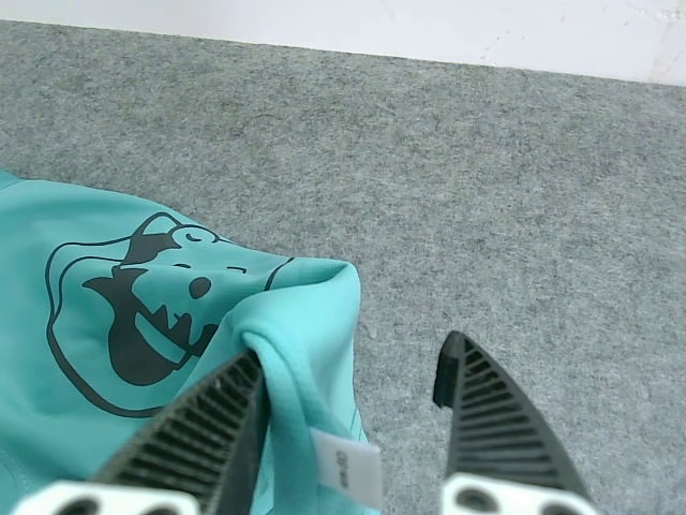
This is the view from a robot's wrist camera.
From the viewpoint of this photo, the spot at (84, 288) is 22.9 cm away.
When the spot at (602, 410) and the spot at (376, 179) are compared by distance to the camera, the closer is the spot at (602, 410).
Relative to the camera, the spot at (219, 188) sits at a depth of 30.9 cm.
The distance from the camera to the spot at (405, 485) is 22.7 cm.
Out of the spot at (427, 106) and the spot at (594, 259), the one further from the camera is the spot at (427, 106).
